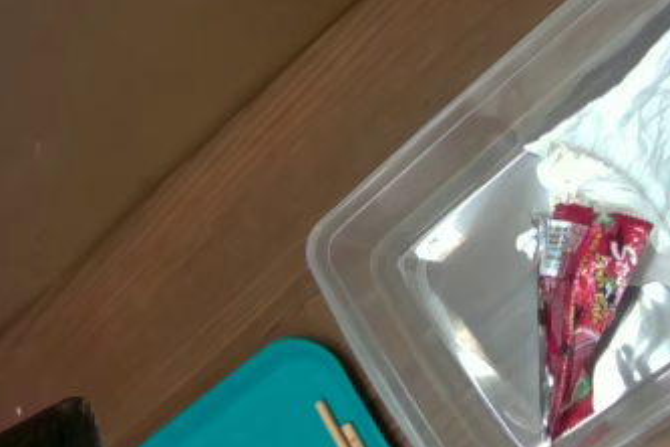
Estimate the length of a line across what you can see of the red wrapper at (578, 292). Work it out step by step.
Actual span: about 11.5 cm
Opposite edges: (547, 409), (599, 215)
Span in the image = sqrt((599 - 547)^2 + (409 - 215)^2) = 201 px
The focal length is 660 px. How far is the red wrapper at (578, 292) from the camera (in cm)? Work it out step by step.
Depth = focal length * actual span / span in the image = 660 * 11.5 / 201 = 37.8 cm
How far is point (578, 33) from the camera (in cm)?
36.1
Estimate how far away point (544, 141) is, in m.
0.427
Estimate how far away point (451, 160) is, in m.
0.412
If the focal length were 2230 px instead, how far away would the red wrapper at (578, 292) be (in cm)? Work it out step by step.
Depth = focal length * actual span / span in the image = 2230 * 11.5 / 201 = 127.6 cm
